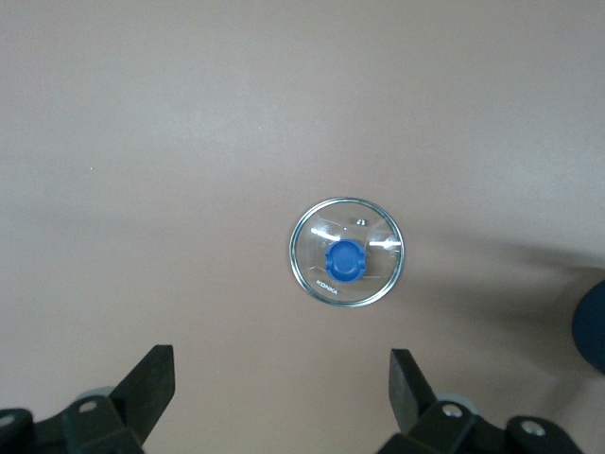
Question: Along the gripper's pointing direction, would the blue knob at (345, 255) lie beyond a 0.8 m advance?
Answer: nope

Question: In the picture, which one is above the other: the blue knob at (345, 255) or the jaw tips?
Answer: the blue knob at (345, 255)

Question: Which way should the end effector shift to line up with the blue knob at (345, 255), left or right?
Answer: right

